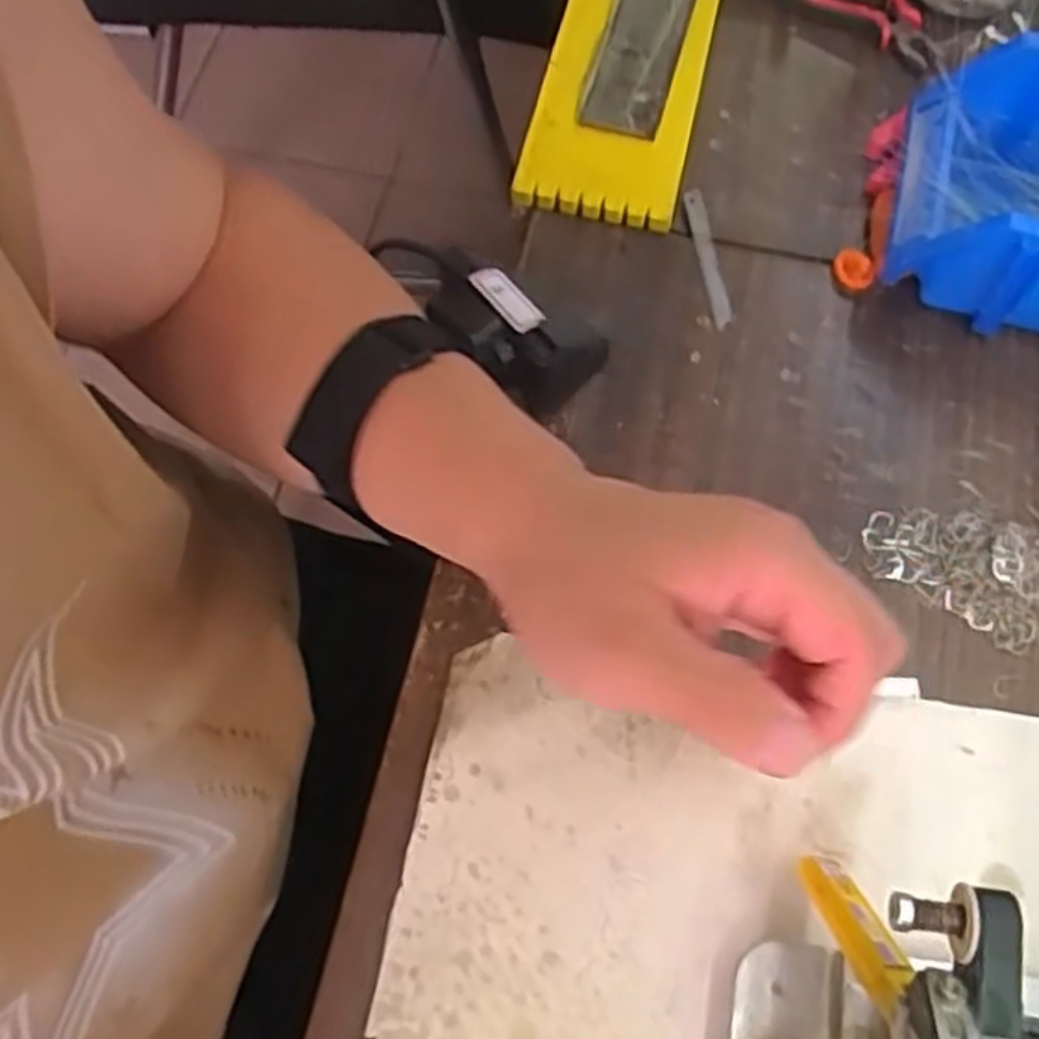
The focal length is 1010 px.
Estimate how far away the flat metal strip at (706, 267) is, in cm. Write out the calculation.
Endpoints: (689, 189), (726, 328)
Real size ≈ 7.3 cm
Size in pixels = sqrt((726 - 689)^2 + (328 - 189)^2) = 144 px
Distance from the camera = focal length * real size / size in pixels = 1010 * 7.3 / 144 = 51.2 cm
